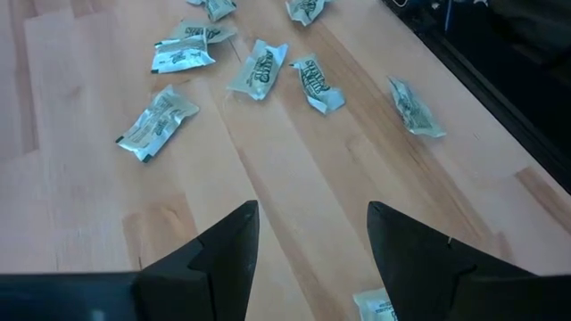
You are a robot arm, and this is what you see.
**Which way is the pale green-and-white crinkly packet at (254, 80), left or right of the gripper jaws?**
left

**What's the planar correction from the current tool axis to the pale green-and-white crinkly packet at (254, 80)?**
0.037 m to the left, 0.039 m up

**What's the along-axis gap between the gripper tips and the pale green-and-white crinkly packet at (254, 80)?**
around 0.141 m

